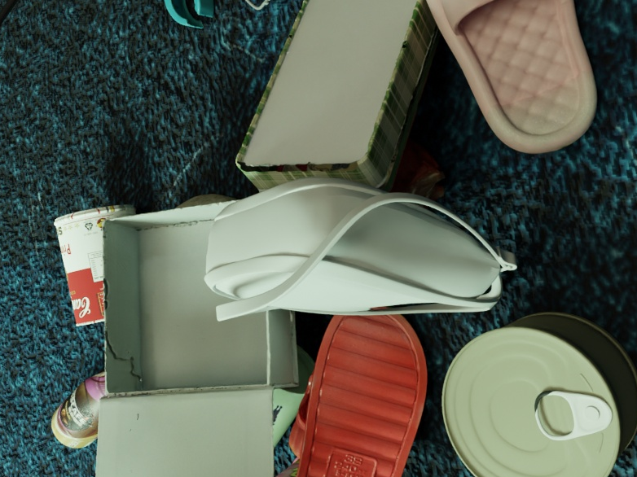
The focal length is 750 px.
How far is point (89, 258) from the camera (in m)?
0.772
